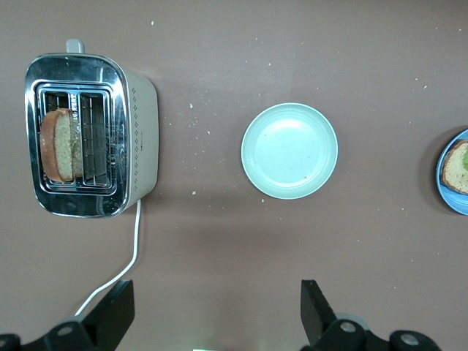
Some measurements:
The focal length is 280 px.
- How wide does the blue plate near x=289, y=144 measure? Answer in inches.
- about 7.8in
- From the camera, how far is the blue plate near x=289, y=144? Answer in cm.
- about 59.8cm
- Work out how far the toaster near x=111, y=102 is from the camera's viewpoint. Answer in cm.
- about 41.4cm
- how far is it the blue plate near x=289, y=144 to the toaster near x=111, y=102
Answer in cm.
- about 35.1cm
